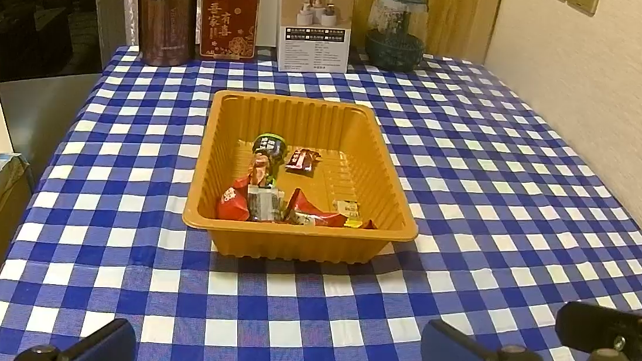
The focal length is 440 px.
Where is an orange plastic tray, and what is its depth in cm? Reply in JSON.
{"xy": [385, 163], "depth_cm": 48.5}
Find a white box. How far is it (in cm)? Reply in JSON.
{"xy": [316, 20], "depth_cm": 74.2}
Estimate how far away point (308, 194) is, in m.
0.526
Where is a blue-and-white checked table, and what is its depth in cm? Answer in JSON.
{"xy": [496, 198], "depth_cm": 54.8}
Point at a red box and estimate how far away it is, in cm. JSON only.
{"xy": [231, 17], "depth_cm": 76.0}
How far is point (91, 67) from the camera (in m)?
0.953
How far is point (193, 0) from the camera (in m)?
0.746
